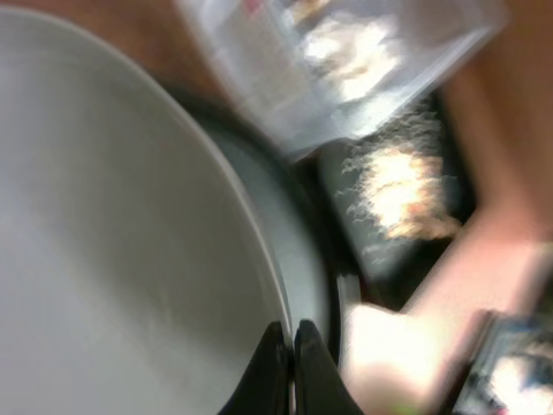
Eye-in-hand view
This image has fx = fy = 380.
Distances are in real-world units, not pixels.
Now find how far point column 502, row 63 is from point column 311, row 254.
About 59.1 cm.
Along the viewing direction, how far away is point column 501, row 19?
It's about 64.2 cm away.
How far is point column 502, row 63 from where the picture was taken?
Close to 67.4 cm.
How far does the camera sit from point column 366, row 374?
Looks like 38.5 cm.
What margin of depth does point column 387, row 346 have over point column 84, row 173?
Roughly 27.3 cm.
How far is point column 311, row 254 from me, looking through this camera?
Roughly 35.9 cm.
